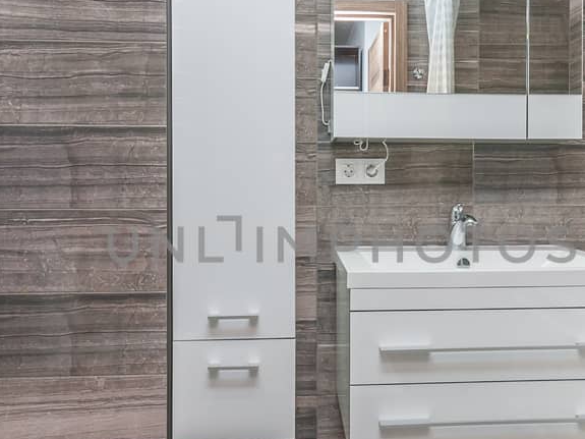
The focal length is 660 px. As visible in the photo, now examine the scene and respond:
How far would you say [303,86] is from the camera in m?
2.01

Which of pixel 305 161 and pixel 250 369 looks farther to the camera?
pixel 305 161

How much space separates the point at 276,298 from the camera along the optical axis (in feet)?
5.61

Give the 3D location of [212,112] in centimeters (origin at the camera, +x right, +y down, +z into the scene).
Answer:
(-19, -26, 167)

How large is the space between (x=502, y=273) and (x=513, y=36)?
2.78 feet

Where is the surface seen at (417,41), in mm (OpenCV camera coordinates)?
(389, -538, 1997)

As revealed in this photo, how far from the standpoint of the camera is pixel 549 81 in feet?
6.68

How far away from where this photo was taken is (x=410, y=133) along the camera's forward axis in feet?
6.49

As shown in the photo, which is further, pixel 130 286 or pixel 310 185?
pixel 310 185

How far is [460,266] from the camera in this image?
193 cm

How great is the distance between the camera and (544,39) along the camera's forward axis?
2.05m

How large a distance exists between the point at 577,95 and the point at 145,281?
4.67ft

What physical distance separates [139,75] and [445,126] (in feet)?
2.99

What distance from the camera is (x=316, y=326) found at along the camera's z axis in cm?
203

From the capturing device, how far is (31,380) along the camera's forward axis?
1.61 m

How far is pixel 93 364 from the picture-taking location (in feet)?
5.33

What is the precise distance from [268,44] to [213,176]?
1.18 feet

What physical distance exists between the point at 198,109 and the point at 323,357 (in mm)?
857

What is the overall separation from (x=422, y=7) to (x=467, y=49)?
0.61 feet

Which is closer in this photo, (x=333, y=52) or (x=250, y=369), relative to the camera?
(x=250, y=369)

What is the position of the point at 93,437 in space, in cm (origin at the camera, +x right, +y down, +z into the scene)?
(-48, 53, 162)
